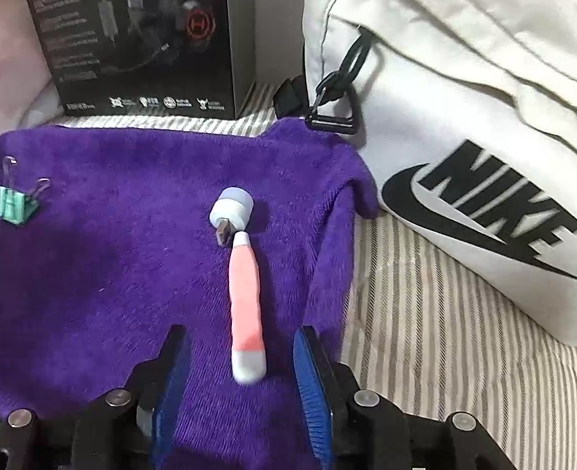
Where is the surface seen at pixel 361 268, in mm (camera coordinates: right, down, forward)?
(46, 21, 206)

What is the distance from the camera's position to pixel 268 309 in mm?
178

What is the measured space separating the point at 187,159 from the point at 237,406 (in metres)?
0.167

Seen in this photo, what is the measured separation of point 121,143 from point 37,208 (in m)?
0.091

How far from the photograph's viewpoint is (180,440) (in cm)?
12.9

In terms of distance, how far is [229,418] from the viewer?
139 millimetres

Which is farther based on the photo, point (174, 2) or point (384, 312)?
point (174, 2)

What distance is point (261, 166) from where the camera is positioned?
0.221 m

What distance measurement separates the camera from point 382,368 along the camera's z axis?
16.6cm

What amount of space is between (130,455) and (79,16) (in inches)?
13.20

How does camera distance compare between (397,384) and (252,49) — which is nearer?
(397,384)

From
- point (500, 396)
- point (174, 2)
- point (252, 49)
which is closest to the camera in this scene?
point (500, 396)

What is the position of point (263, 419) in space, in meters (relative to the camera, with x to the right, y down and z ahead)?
(-0.010, 0.087, 0.140)

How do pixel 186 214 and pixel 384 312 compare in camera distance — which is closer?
pixel 384 312

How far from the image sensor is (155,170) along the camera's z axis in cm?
23.1

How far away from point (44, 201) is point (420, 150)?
277mm

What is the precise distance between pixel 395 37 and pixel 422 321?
0.162m

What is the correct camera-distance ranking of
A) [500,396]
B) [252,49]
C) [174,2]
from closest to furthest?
1. [500,396]
2. [174,2]
3. [252,49]

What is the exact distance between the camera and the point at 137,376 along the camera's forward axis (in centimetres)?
7.9

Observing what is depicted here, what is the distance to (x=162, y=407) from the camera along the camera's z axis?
0.070 metres

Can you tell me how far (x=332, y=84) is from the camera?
6.76 inches

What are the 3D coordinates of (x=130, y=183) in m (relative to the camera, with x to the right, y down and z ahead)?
(-0.119, -0.041, 0.232)

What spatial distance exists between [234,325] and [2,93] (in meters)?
0.347
